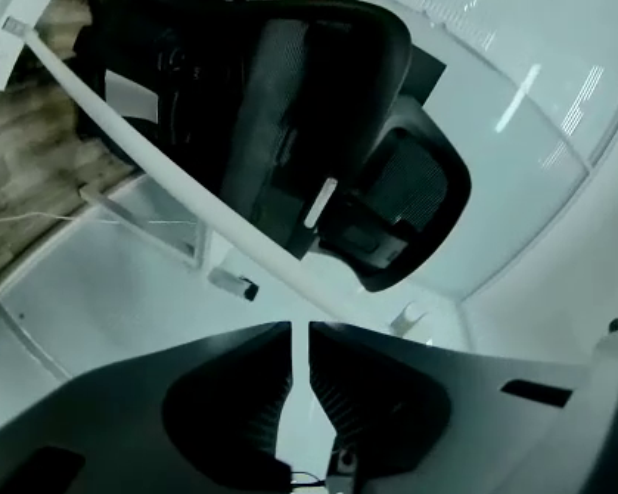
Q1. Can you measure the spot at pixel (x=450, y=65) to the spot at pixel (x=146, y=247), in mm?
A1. approximately 1557 millimetres

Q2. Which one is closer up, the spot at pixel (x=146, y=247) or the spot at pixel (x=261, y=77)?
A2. the spot at pixel (x=261, y=77)

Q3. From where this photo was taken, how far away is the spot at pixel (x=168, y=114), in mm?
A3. approximately 308 millimetres

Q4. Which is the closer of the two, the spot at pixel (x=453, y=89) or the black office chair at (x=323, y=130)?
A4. the black office chair at (x=323, y=130)

